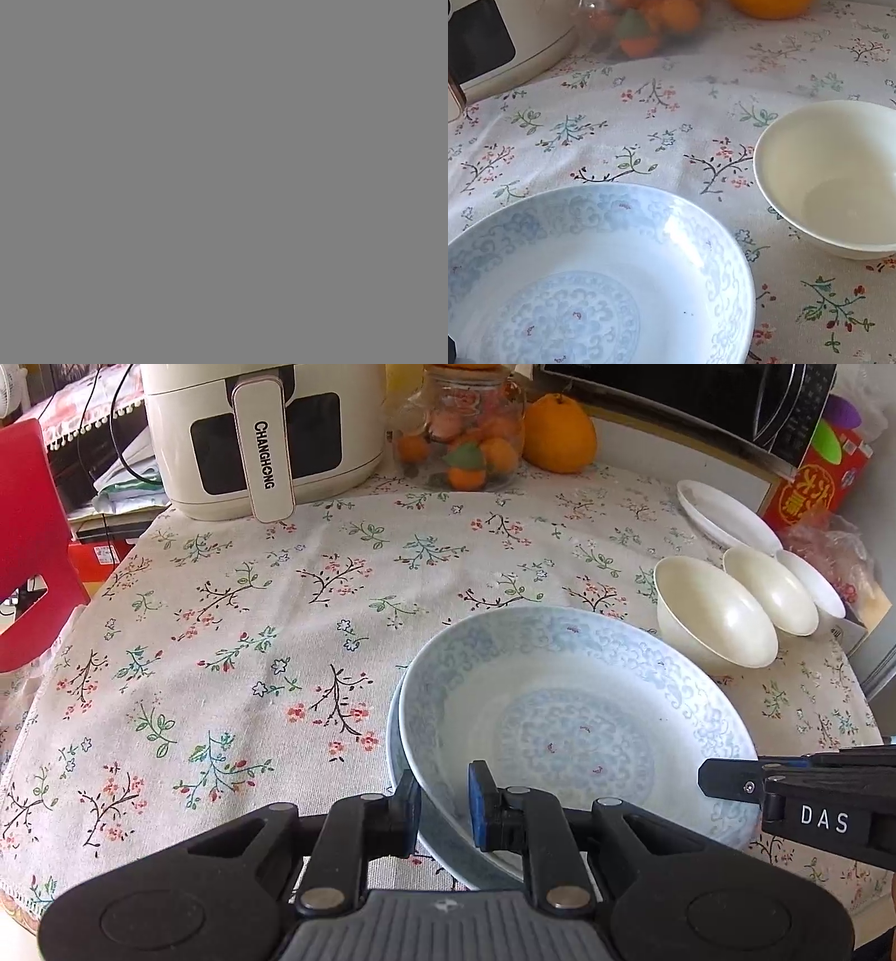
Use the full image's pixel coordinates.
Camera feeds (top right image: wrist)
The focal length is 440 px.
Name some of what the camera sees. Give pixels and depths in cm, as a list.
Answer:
- blue plate (586,307): 18.3 cm

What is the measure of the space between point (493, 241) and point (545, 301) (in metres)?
0.042

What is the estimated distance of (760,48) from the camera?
39.5 centimetres

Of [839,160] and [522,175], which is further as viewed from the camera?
[522,175]

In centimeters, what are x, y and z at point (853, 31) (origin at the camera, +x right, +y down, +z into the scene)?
(17.9, -16.3, 40.7)

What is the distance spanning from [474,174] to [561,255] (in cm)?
18.1

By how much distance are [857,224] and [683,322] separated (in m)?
0.129

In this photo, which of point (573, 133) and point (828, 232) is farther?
point (573, 133)

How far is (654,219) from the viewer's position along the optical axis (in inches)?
7.76

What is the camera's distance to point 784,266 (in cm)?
22.6

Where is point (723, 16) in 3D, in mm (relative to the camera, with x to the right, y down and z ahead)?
(52, -180, 448)

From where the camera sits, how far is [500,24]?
1.231 feet

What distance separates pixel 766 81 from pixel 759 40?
0.075 meters

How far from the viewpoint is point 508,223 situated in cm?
20.6

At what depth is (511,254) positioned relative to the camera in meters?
0.204

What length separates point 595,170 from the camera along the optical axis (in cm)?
30.6

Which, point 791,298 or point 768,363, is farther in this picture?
point 791,298

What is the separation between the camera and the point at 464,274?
0.633 feet
